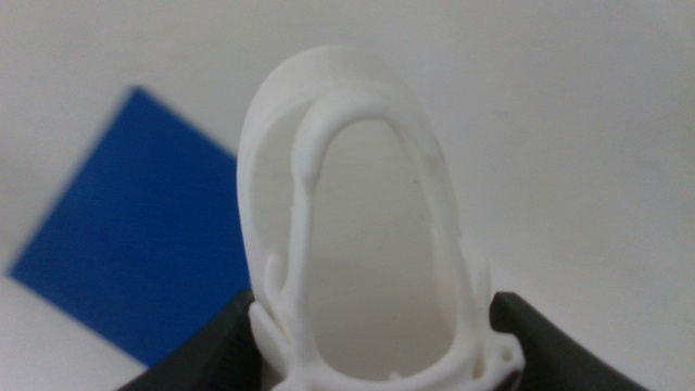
Depth estimate for point (x=377, y=27), please. Roughly is fine.
~209 mm

How far away from the viewer does point (x=491, y=181) sit? Roughly is fine.
~227 mm

depth from camera for point (x=201, y=293)
Roughly is fine.
~217 mm

Is the separation between point (x=227, y=267) and the camera under 100 mm? Write 1 for yes and 0 for no.
0

How far off is point (x=85, y=202) from whoever took this picture? Roughly is fine.
~210 mm

Point (x=99, y=226): more than 100 mm from the lens or not? Write 1 for yes and 0 for no.
1

